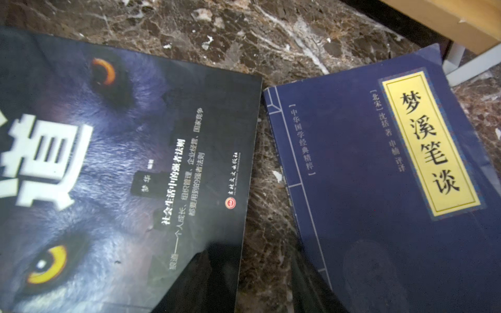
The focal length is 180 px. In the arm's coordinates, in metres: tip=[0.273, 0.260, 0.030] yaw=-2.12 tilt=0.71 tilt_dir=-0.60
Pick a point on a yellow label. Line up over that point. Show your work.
Yellow label: at (442, 174)
Going straight down, the gripper lands at: (244, 254)
Error right in the image ~ 0.130 m
Error up in the image ~ 0.047 m
Image right, in the arm's axes = (cos(yaw), sin(yaw)) = (cos(-2.12), sin(-2.12)) = (-0.522, -0.853)
Image up, in the arm's axes = (-sin(yaw), cos(yaw)) = (0.853, -0.522)
Move = error right * image right + error up * image up = 0.130 * (-0.522, -0.853) + 0.047 * (0.853, -0.522) = (-0.028, -0.135) m
New position = tip + move = (0.273, 0.260) + (-0.028, -0.135) = (0.245, 0.125) m
Distance to move = sqrt((-0.028)**2 + (-0.135)**2) = 0.138 m
Lined up before moving (within 0.02 m)? 0.138 >= 0.02, so no
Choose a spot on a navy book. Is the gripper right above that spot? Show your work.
Navy book: at (394, 187)
Going straight down, the gripper lands at: (244, 254)
Error right in the image ~ 0.096 m
Error up in the image ~ 0.039 m
Image right, in the arm's axes = (cos(yaw), sin(yaw)) = (cos(-2.12), sin(-2.12)) = (-0.522, -0.853)
Image up, in the arm's axes = (-sin(yaw), cos(yaw)) = (0.853, -0.522)
Move = error right * image right + error up * image up = 0.096 * (-0.522, -0.853) + 0.039 * (0.853, -0.522) = (-0.017, -0.102) m
New position = tip + move = (0.273, 0.260) + (-0.017, -0.102) = (0.256, 0.158) m
Distance to move = sqrt((-0.017)**2 + (-0.102)**2) = 0.103 m
Lined up (within 0.02 m)? 0.103 >= 0.02, so no
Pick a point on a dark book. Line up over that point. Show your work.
Dark book: at (127, 131)
Going straight down, the gripper lands at: (244, 254)
Error right in the image ~ -0.074 m
Error up in the image ~ 0.071 m
Image right, in the arm's axes = (cos(yaw), sin(yaw)) = (cos(-2.12), sin(-2.12)) = (-0.522, -0.853)
Image up, in the arm's axes = (-sin(yaw), cos(yaw)) = (0.853, -0.522)
Move = error right * image right + error up * image up = -0.074 * (-0.522, -0.853) + 0.071 * (0.853, -0.522) = (0.099, 0.026) m
New position = tip + move = (0.273, 0.260) + (0.099, 0.026) = (0.372, 0.286) m
Distance to move = sqrt(0.099**2 + 0.026**2) = 0.102 m
Lined up before moving (within 0.02 m)? 0.102 >= 0.02, so no
